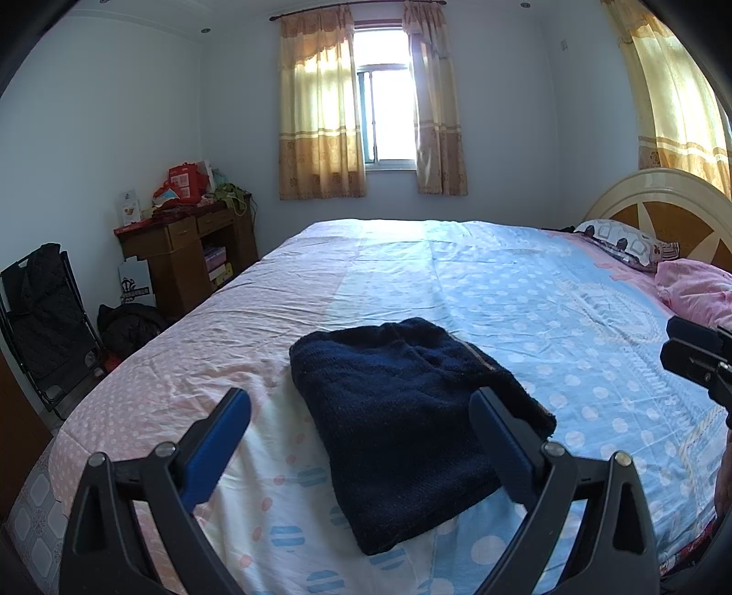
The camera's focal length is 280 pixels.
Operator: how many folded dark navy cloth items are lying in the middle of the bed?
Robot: just one
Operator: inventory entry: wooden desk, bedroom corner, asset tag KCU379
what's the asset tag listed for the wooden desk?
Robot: the asset tag listed for the desk is KCU379.
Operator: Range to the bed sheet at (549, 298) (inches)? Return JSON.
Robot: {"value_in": 20.9}
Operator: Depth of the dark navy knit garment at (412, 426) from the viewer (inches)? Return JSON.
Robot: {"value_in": 8.3}
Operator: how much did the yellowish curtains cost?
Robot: i can't tell what the curtains cost from a photo.
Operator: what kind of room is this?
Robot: it looks like a bedroom with pale walls.
